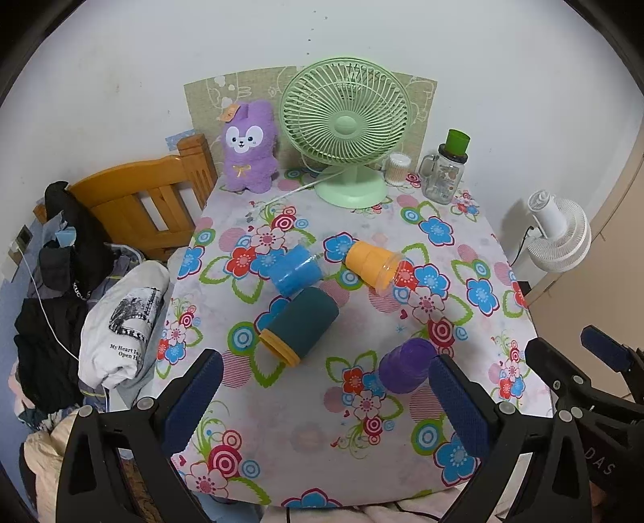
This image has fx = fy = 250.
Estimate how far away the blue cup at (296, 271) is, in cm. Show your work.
Physical size ≈ 7.3 cm
Edge pixels: (275, 286), (315, 258)
Size in pixels = √((315 − 275)² + (286 − 258)²) = 49 px
Distance = focal length × physical size / size in pixels = 250 × 7.3 / 49 = 37.2 cm
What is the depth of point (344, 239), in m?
0.478
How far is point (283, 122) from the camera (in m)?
0.360
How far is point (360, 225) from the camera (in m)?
0.502
